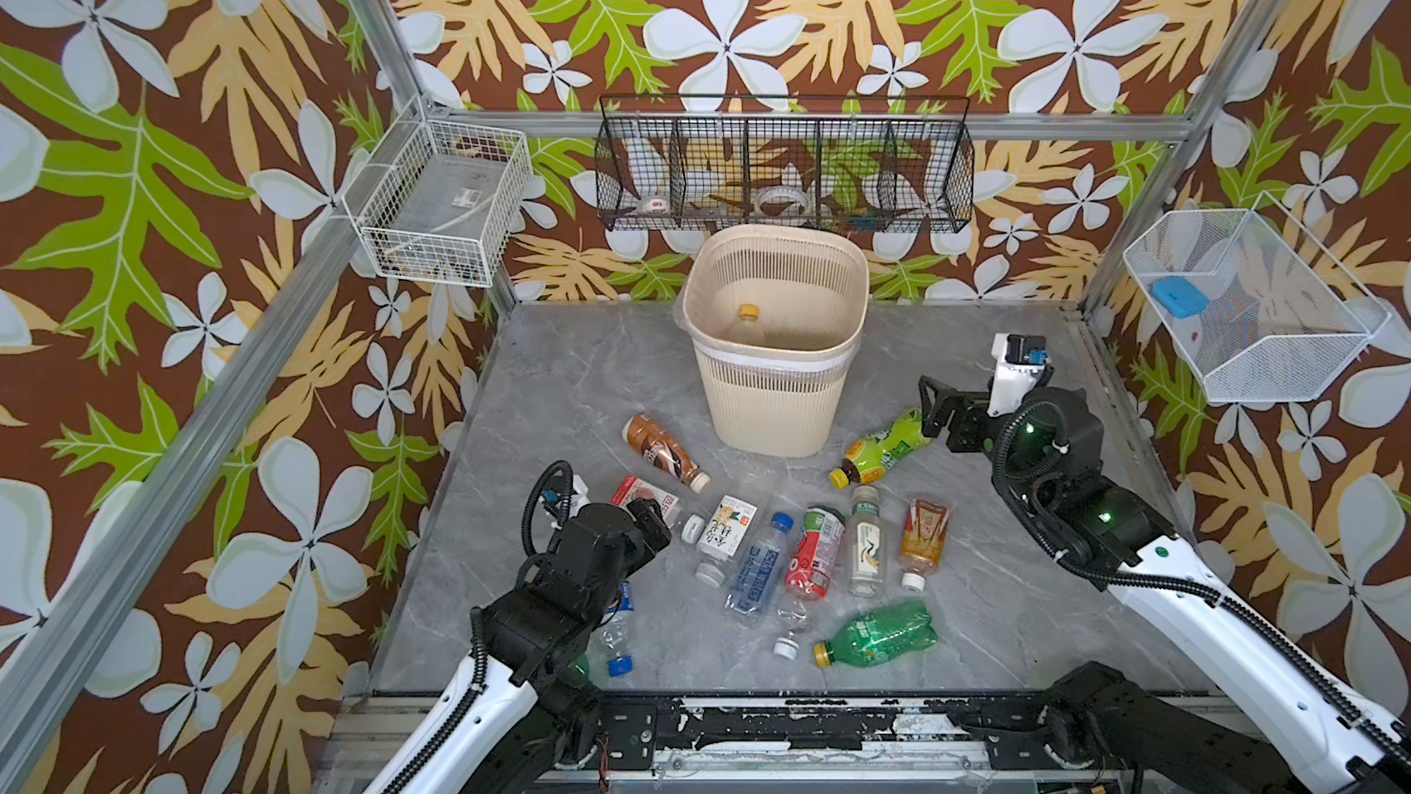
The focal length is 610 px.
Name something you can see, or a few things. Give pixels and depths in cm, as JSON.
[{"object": "amber tea bottle", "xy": [925, 523], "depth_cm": 87.6}, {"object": "clear blue cap water bottle", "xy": [752, 586], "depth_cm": 82.1}, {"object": "white wire basket", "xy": [439, 202], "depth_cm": 86.3}]
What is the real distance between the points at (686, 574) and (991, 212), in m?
0.804
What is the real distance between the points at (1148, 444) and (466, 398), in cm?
122.5
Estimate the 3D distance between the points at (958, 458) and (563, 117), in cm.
83.8
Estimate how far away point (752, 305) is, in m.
1.031
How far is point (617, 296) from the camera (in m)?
1.256
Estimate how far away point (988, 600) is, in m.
0.867
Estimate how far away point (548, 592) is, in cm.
59.2
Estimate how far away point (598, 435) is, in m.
1.038
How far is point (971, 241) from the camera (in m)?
1.149
